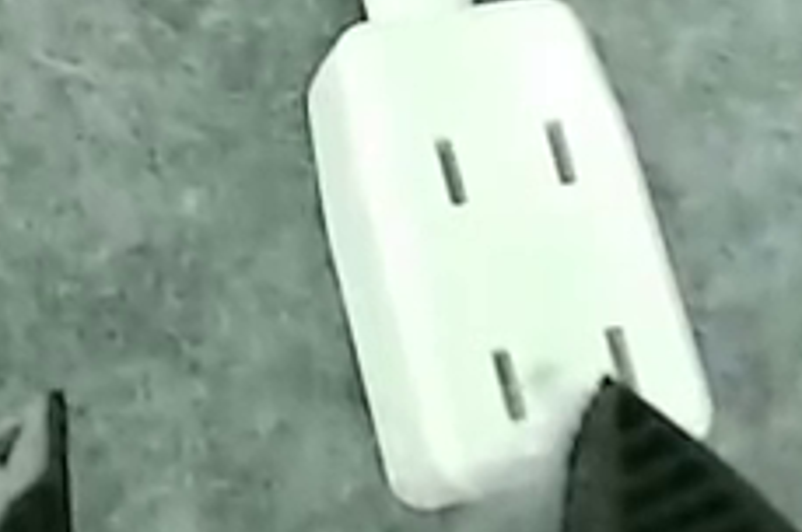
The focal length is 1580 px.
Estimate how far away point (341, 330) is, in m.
0.174
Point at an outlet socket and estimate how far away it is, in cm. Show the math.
Location: (502, 239)
Edges: (335, 264), (642, 176)
Span in pixels = sqrt((642 - 335)^2 + (264 - 176)^2) = 319 px
True span ≈ 3.3 cm
Depth = focal length * true span / span in pixels = 1580 * 3.3 / 319 = 16.3 cm
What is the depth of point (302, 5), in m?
0.181
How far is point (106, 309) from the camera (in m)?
0.171
